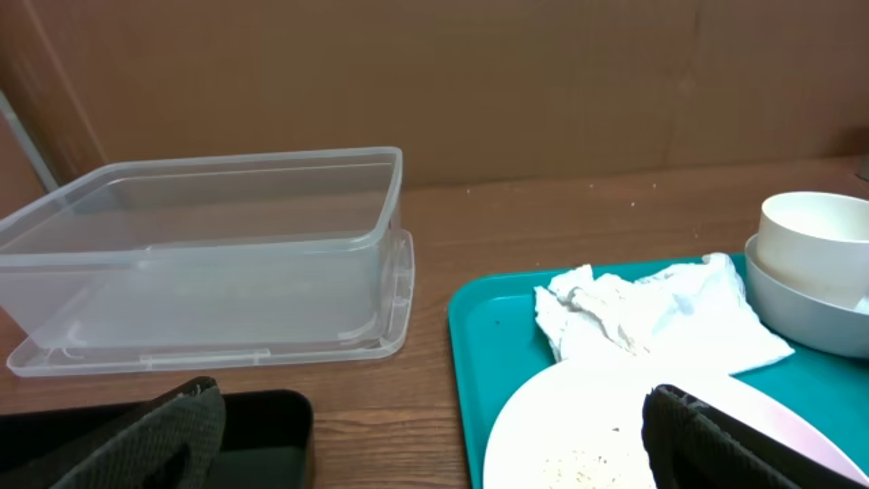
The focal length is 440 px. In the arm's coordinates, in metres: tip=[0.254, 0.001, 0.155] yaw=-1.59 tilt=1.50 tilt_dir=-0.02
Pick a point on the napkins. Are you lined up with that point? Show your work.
Napkins: pixel (652, 319)
Where the gripper would land if lowered vertically: below the image
Gap right in the image: about 0.147 m
Gap up in the image: about 0.178 m
Image right, in the arm's axes = (cos(yaw), sin(yaw)) = (cos(-1.59), sin(-1.59)) = (-0.019, -1.000)
Image up, in the arm's axes = (-sin(yaw), cos(yaw)) = (1.000, -0.019)
Move = gap right * image right + gap up * image up = 0.147 * (-0.019, -1.000) + 0.178 * (1.000, -0.019) = (0.175, -0.150) m
Target = tip + move = (0.254, 0.001) + (0.175, -0.150) = (0.429, -0.149) m
Distance to move = sqrt(0.175^2 + (-0.150)^2) = 0.230 m
Lined up (within 0.02 m)? 0.230 >= 0.02, so no
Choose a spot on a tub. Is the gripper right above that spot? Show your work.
Tub: pixel (204, 251)
Where the gripper would land if lowered vertically: below the image
Gap right in the image: about -0.159 m
Gap up in the image: about 0.186 m
Image right, in the arm's axes = (cos(yaw), sin(yaw)) = (cos(-1.59), sin(-1.59)) = (-0.019, -1.000)
Image up, in the arm's axes = (-sin(yaw), cos(yaw)) = (1.000, -0.019)
Move = gap right * image right + gap up * image up = -0.159 * (-0.019, -1.000) + 0.186 * (1.000, -0.019) = (0.189, 0.155) m
Target = tip + move = (0.254, 0.001) + (0.189, 0.155) = (0.443, 0.156) m
Distance to move = sqrt(0.189^2 + 0.155^2) = 0.244 m
Lined up (within 0.02 m)? 0.244 >= 0.02, so no
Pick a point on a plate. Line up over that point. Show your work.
Plate: pixel (584, 435)
Where the gripper would land if lowered vertically: below the image
Gap right in the image: about 0.079 m
Gap up in the image: about 0.100 m
Image right, in the arm's axes = (cos(yaw), sin(yaw)) = (cos(-1.59), sin(-1.59)) = (-0.019, -1.000)
Image up, in the arm's axes = (-sin(yaw), cos(yaw)) = (1.000, -0.019)
Move = gap right * image right + gap up * image up = 0.079 * (-0.019, -1.000) + 0.100 * (1.000, -0.019) = (0.098, -0.081) m
Target = tip + move = (0.254, 0.001) + (0.098, -0.081) = (0.352, -0.080) m
Distance to move = sqrt(0.098^2 + (-0.081)^2) = 0.127 m
Already lined up (within 0.02 m)? 0.127 >= 0.02, so no
